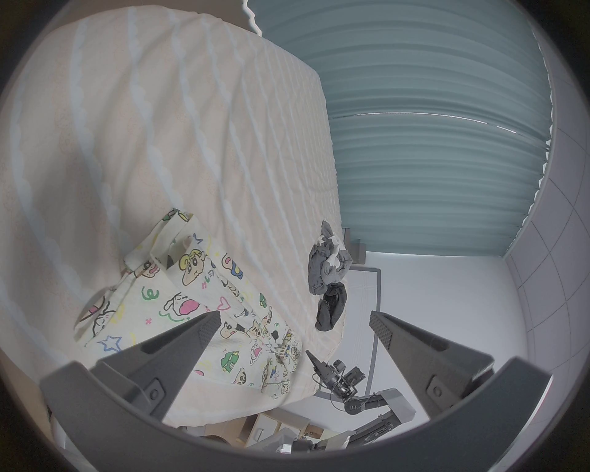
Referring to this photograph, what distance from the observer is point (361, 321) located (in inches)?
56.27

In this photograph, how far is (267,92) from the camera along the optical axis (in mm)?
318

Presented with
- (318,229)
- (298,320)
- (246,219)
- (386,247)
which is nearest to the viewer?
(246,219)

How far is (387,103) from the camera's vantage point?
0.892 m

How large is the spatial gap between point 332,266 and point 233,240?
522mm

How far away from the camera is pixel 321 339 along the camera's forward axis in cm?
93.8

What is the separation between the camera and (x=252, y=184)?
305 millimetres

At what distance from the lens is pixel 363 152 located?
1262 millimetres

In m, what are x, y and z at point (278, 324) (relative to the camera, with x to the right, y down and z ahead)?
(-0.044, 0.243, 0.400)

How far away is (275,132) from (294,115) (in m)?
0.182

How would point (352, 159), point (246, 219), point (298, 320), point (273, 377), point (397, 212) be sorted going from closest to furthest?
point (246, 219)
point (273, 377)
point (298, 320)
point (352, 159)
point (397, 212)

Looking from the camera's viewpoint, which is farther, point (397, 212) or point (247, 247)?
point (397, 212)

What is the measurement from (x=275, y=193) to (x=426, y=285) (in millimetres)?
2083

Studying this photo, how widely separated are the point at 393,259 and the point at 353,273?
0.607 meters

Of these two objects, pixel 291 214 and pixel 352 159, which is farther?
pixel 352 159

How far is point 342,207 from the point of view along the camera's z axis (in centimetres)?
177.1

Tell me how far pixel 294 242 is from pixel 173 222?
381 mm

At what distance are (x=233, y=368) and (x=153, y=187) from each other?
320 millimetres

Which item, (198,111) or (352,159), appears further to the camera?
(352,159)

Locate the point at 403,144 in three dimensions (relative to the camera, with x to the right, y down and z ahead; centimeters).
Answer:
(92.1, -77.3, 107.4)

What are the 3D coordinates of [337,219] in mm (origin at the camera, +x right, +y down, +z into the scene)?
(364, -140, 1314)

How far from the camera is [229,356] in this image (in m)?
0.227

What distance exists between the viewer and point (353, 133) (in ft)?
3.856
